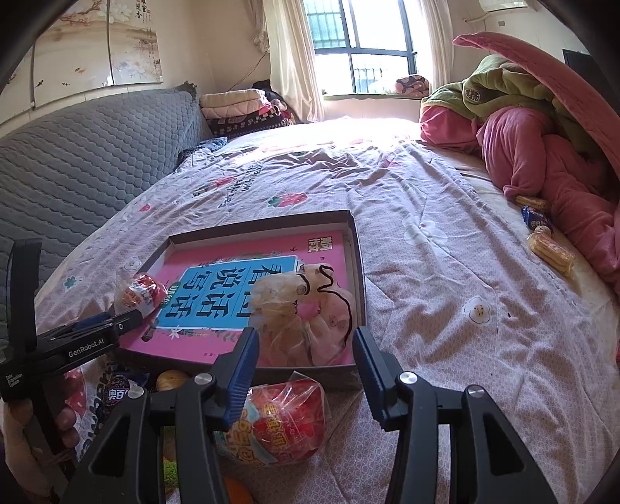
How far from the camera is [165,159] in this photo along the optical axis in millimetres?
1021

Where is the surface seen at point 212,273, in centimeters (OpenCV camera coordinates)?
(-12.5, 0.2, 29.8)

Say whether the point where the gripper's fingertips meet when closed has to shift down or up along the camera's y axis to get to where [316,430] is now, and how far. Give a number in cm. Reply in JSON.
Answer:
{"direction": "down", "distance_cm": 5.2}

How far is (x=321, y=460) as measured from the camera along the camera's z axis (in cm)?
11.8

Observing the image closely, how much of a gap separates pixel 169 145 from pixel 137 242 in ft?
3.318

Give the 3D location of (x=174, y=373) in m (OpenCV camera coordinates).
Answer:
(-0.110, 0.084, 0.162)

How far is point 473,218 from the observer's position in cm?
29.6

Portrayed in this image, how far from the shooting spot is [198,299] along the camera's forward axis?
0.259 m

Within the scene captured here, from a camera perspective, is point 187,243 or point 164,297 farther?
point 187,243

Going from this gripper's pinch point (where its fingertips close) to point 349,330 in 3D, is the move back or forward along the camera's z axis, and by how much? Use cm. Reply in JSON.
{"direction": "forward", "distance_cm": 4.1}

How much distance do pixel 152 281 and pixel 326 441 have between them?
0.251m

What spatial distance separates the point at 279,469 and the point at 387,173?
53.0cm

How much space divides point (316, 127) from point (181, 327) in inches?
49.18

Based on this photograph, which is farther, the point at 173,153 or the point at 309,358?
the point at 173,153

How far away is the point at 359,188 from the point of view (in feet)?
1.439

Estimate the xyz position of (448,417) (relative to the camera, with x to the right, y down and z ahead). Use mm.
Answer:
(50, 52, 61)

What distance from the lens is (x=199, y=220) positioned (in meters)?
0.444

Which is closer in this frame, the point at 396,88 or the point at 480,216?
the point at 480,216

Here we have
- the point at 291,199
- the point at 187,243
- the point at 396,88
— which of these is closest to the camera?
the point at 187,243

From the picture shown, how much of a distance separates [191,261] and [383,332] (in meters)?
0.290

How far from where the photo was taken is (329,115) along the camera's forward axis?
2.287m

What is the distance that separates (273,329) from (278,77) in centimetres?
270.5

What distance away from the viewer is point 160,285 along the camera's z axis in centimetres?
25.5

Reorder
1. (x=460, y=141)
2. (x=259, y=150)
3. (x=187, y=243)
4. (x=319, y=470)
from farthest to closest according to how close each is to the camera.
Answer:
(x=259, y=150) > (x=460, y=141) > (x=187, y=243) > (x=319, y=470)

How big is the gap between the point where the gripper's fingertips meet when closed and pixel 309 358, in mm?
34

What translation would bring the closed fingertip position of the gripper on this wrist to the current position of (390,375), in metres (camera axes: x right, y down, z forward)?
(0.029, 0.002, -0.051)

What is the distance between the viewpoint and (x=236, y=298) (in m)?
0.251
